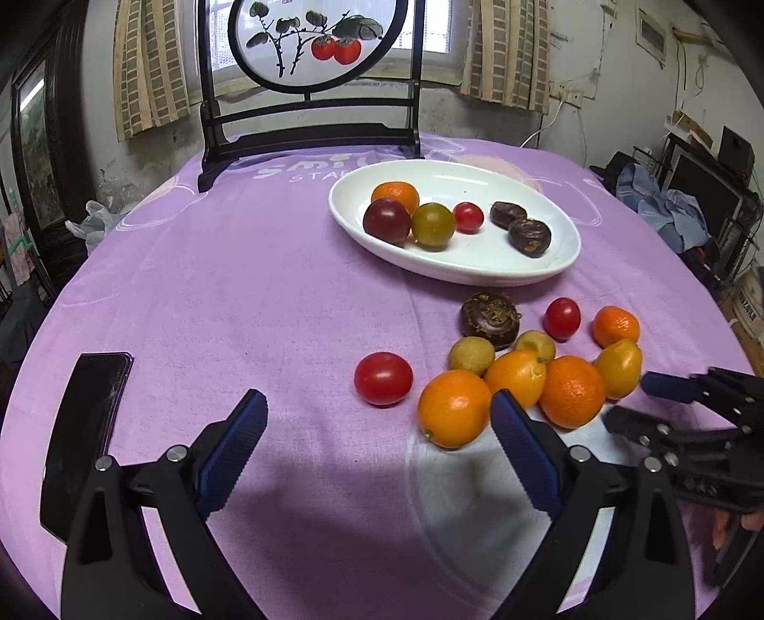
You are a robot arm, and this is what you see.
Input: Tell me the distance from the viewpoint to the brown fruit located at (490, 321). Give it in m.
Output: 0.172 meters
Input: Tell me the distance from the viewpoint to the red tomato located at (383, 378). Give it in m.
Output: 0.143 meters
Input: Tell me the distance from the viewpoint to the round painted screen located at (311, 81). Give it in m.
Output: 0.336 meters
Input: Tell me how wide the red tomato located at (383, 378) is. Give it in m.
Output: 0.030 meters
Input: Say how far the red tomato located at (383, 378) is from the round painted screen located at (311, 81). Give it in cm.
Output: 44.5 centimeters
